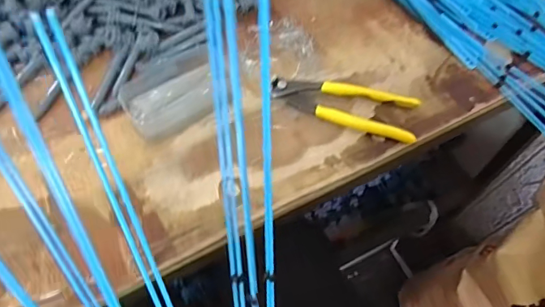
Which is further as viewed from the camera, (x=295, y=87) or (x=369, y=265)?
(x=369, y=265)

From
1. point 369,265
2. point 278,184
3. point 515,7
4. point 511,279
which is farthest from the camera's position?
point 369,265

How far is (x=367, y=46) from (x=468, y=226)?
0.883 meters

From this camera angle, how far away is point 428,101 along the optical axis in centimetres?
47.8

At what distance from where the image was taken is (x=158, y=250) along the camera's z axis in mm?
386

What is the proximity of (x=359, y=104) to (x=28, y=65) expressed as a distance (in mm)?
383

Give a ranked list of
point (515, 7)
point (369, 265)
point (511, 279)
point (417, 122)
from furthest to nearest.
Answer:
point (369, 265) → point (511, 279) → point (515, 7) → point (417, 122)

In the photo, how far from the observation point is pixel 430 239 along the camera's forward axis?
129.9 centimetres

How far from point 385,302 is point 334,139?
2.848 ft

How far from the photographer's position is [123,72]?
0.478 metres

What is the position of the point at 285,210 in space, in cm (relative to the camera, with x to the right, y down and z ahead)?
(1.3, 5.5, 41.3)

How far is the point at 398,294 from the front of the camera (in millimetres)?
1145

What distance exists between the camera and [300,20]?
0.542 metres

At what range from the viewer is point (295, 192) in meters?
0.416

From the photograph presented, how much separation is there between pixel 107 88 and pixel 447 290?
2.366 ft

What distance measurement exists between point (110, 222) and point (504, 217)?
1027 millimetres

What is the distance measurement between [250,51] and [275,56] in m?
0.033

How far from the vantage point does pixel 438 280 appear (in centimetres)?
85.9

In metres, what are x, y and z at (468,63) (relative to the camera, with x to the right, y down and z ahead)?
(0.239, -0.109, 0.505)

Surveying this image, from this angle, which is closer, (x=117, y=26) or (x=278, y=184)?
(x=278, y=184)

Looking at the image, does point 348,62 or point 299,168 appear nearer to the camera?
point 299,168

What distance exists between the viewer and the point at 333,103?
1.548ft

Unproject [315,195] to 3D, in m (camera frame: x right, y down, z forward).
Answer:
(0.044, 0.042, 0.428)
